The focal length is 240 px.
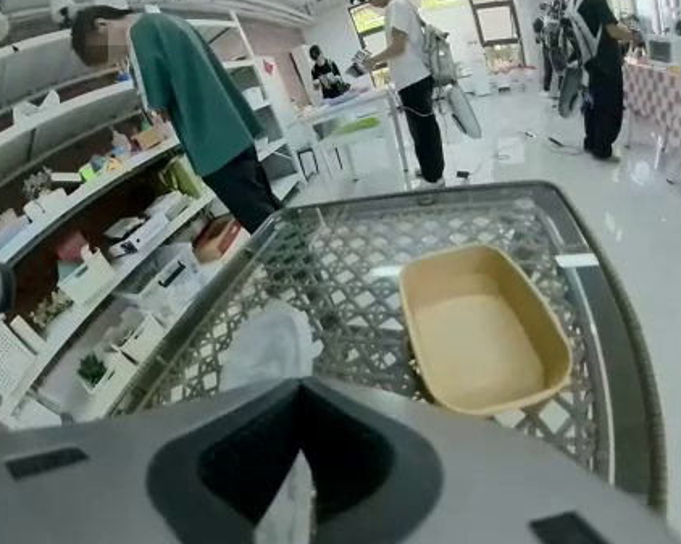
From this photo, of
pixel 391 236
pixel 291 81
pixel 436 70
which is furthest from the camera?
pixel 291 81

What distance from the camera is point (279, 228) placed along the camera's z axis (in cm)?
54.0

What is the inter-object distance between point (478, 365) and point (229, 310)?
35.3cm

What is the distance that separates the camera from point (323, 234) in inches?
18.43

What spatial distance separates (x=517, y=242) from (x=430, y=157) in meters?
1.514

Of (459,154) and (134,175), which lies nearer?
(134,175)

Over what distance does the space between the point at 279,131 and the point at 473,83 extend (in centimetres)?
467.0

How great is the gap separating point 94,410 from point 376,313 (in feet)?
4.936

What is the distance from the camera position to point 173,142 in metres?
1.112

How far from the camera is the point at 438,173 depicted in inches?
65.14

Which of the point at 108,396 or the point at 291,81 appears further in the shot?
the point at 291,81

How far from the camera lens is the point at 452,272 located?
0.874 ft

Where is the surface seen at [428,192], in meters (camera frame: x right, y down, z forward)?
(0.169, -0.147, 0.443)

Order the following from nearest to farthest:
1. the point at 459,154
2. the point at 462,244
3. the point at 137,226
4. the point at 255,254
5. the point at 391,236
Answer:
the point at 462,244
the point at 391,236
the point at 255,254
the point at 137,226
the point at 459,154

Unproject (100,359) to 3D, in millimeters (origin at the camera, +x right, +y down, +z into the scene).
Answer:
(-1308, 519, 935)

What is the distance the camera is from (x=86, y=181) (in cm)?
73.9

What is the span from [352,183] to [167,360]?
2287 mm

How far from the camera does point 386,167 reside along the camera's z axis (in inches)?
94.40

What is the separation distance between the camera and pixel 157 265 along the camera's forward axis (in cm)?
129.1

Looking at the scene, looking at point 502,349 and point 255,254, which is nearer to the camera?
point 502,349

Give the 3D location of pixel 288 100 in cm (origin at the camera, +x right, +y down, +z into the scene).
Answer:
(-55.8, -199.9, 241.4)

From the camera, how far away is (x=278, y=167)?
8.554ft

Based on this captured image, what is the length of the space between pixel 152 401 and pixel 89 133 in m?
1.970
